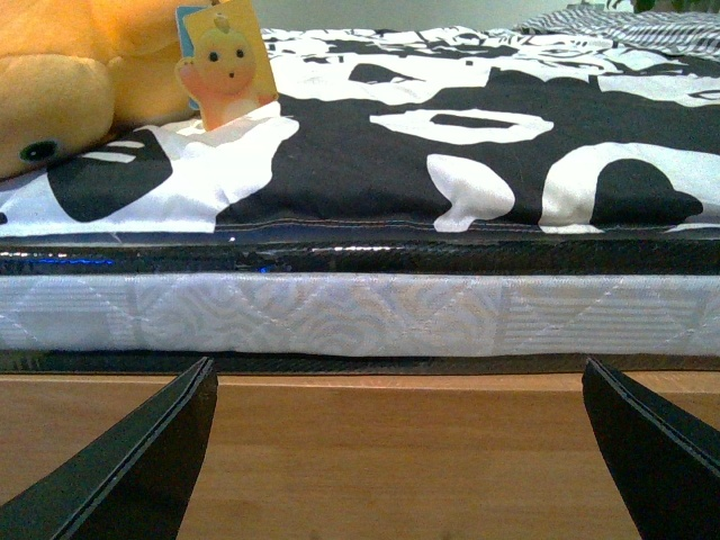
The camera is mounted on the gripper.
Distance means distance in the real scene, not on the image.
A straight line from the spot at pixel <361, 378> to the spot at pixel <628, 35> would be 1046 millimetres long.
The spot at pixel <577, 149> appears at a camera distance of 256 millimetres.
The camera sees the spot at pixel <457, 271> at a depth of 230 millimetres.
